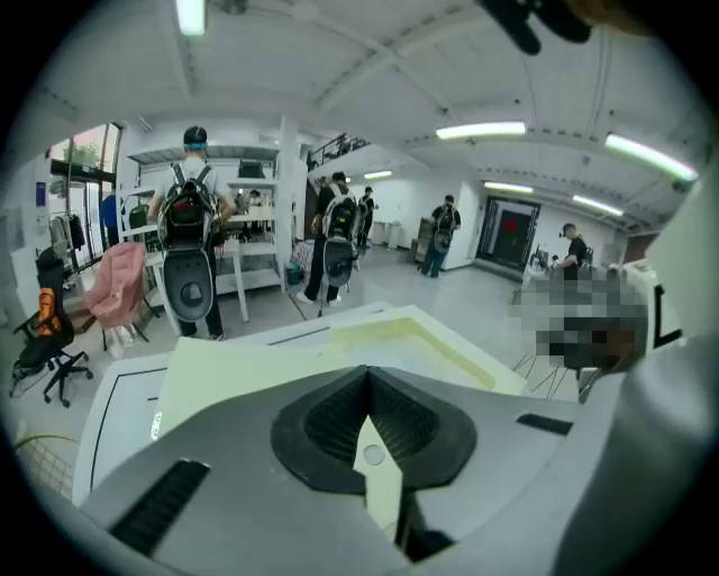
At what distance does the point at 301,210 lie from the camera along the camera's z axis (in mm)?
4291

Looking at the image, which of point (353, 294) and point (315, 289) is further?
point (353, 294)

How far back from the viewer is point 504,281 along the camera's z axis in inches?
166.34

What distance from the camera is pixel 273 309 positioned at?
183.0cm

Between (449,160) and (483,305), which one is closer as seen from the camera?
(483,305)

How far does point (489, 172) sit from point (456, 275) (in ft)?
9.44

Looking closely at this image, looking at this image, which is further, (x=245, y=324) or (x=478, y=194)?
(x=478, y=194)

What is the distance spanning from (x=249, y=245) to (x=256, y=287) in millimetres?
607

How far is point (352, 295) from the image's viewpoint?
2485 mm

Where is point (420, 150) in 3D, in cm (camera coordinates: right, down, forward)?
(127.4, -300.7, 304.5)

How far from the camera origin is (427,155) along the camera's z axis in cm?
328.1

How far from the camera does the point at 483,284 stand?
147.72 inches

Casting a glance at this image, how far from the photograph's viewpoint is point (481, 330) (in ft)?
6.57

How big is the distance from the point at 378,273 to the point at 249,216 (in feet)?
8.17

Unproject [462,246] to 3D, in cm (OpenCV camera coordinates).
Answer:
(288.8, -114.4, 446.0)

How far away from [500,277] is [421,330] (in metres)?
6.01

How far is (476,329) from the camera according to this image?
2.02 m

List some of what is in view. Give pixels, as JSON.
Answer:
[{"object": "folder", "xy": [248, 372]}]
